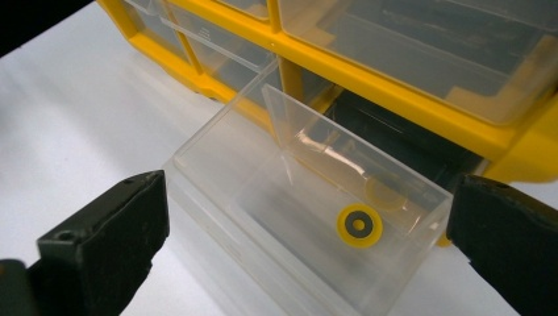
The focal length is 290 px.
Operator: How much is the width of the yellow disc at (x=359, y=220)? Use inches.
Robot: Somewhere near 1.1 inches.
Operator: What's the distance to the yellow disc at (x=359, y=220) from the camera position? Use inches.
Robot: Looks like 7.4 inches.
